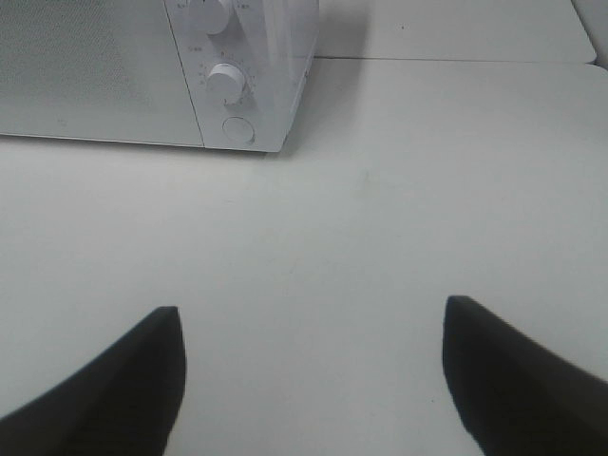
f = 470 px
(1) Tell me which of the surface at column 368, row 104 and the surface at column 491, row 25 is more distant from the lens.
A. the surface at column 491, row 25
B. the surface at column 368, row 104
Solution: A
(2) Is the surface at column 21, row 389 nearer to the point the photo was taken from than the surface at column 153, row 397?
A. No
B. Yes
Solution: A
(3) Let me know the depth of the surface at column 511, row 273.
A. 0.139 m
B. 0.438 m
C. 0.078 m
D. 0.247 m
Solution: B
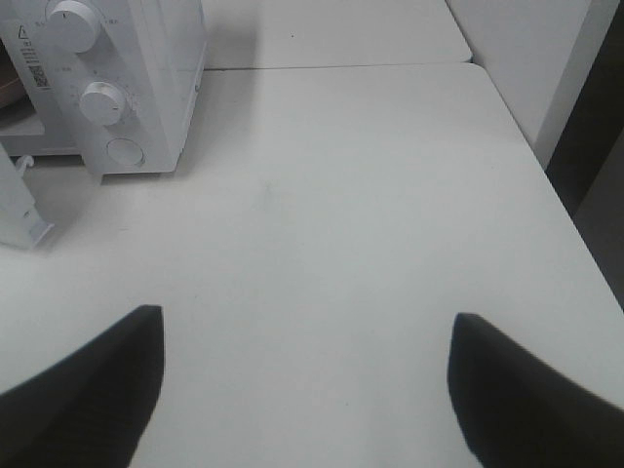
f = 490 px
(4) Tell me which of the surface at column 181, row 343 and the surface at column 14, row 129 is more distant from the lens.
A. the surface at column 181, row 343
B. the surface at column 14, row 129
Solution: B
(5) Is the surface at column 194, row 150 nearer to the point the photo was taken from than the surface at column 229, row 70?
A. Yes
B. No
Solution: A
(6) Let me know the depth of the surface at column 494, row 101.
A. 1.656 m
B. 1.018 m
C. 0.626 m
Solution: C
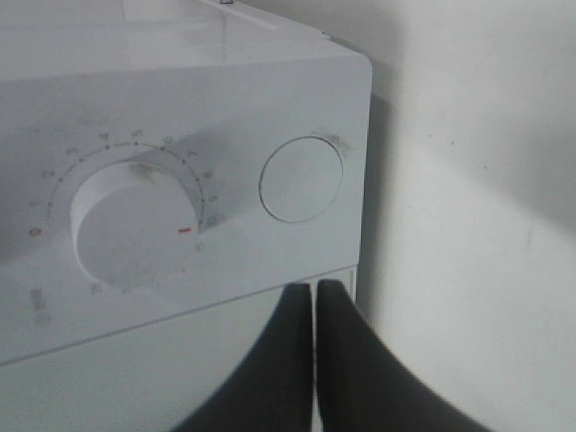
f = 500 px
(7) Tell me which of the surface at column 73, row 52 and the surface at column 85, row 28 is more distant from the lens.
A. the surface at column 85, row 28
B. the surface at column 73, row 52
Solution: A
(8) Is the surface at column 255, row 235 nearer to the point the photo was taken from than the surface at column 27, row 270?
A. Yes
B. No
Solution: B
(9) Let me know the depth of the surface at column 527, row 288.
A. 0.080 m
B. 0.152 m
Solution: B
